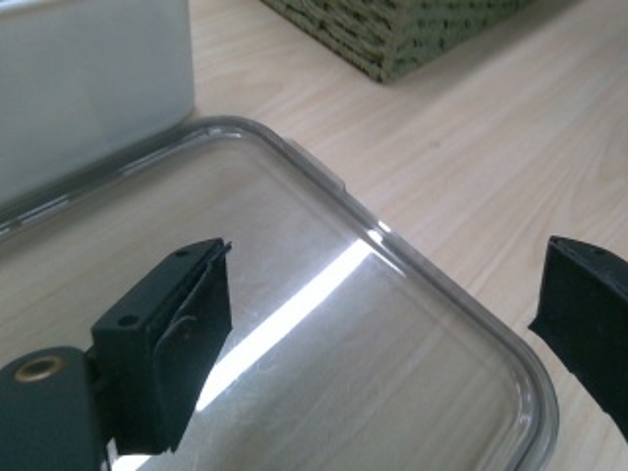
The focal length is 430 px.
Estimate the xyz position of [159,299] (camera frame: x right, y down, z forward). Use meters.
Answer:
(-0.026, 0.011, 0.075)

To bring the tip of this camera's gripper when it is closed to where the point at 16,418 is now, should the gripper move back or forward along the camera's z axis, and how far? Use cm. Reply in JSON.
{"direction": "back", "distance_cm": 5.6}

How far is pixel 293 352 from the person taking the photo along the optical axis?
0.156 m

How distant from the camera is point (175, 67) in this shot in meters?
0.190

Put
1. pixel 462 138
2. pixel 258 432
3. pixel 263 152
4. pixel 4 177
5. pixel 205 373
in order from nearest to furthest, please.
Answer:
pixel 205 373, pixel 258 432, pixel 4 177, pixel 263 152, pixel 462 138

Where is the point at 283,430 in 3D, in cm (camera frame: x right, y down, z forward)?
(-1.0, 6.4, 14.1)

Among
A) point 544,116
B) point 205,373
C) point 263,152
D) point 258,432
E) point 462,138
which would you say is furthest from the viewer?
point 544,116

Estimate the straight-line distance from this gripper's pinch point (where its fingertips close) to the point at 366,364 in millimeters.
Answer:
59

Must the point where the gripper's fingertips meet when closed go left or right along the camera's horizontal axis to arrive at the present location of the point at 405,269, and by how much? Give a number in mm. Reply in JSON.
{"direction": "right", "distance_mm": 22}

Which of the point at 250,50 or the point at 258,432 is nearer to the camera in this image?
the point at 258,432

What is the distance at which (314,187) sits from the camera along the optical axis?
0.664 ft

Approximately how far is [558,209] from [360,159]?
107mm

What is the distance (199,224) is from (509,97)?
20.9 cm

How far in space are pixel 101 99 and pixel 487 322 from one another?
17.8cm

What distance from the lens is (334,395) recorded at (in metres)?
0.149

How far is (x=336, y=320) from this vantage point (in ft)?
0.541

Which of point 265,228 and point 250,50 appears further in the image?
point 250,50

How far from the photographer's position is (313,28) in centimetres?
27.0

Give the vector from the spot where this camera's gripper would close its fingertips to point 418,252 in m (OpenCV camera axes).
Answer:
(0.029, 0.000, 0.075)

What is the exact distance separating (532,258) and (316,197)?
10.5cm

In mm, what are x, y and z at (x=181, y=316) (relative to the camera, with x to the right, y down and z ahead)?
(-23, 14, 77)

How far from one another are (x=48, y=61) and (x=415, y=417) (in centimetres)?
17.4

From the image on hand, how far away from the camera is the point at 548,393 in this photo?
15.5 cm

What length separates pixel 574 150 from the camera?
0.790 feet

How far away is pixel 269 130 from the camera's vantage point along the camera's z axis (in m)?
0.218

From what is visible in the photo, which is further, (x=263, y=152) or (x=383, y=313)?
(x=263, y=152)

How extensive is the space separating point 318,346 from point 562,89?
24.7 cm
